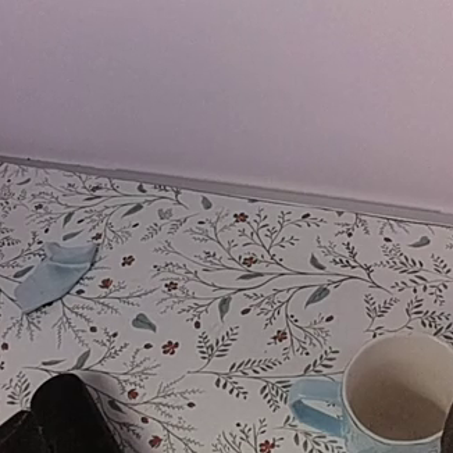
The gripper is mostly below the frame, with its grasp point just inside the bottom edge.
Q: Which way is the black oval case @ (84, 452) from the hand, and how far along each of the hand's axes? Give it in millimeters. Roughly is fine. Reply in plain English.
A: Using the gripper's own axes, the move from the fingertips to the black oval case is 127 millimetres left, 239 millimetres down and 150 millimetres forward.
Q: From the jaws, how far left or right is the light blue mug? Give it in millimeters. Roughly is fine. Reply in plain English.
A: Centering the tool tip on the light blue mug calls for a sideways translation of 111 millimetres right.
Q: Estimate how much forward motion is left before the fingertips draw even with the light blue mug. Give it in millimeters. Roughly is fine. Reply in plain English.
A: Depth-wise, along the approach, the light blue mug lies in front of the fingers by 159 millimetres.
